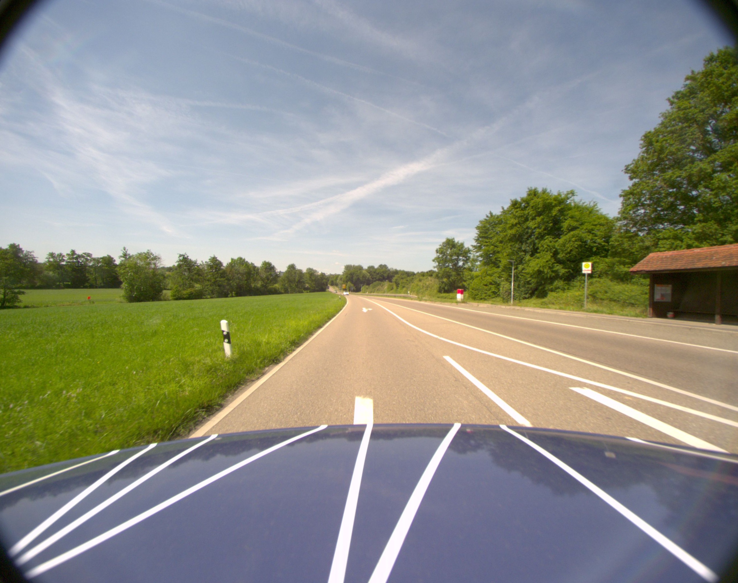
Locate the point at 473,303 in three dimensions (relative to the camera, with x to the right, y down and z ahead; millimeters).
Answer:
(10418, 963, 26289)

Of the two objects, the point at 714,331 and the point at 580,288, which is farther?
the point at 580,288

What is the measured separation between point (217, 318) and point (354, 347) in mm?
11410

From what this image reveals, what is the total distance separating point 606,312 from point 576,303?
3.48 meters

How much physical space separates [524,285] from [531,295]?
1.06 m

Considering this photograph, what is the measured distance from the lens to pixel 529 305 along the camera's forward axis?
2171 centimetres

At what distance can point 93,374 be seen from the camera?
16.4 ft

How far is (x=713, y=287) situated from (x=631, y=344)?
30.8 ft

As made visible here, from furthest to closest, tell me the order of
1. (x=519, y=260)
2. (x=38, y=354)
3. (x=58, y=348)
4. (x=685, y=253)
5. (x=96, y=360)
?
(x=519, y=260) → (x=685, y=253) → (x=58, y=348) → (x=38, y=354) → (x=96, y=360)

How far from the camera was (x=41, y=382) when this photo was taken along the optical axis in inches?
181

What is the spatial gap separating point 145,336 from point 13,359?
261cm

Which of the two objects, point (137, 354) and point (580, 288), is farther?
point (580, 288)

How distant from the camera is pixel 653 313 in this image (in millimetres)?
12591

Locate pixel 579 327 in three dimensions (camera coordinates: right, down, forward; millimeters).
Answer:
(8584, 1364, 10637)

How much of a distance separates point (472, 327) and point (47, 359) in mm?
12617

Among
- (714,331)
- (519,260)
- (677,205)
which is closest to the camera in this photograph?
(714,331)

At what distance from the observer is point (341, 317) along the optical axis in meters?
16.3

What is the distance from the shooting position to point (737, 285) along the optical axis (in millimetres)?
10949

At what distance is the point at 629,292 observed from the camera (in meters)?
15.2

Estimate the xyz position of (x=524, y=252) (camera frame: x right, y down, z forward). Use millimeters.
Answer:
(14695, -4010, 24787)

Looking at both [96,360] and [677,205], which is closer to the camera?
[96,360]

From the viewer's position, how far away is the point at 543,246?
22331mm

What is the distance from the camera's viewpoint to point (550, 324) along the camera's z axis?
38.4 feet
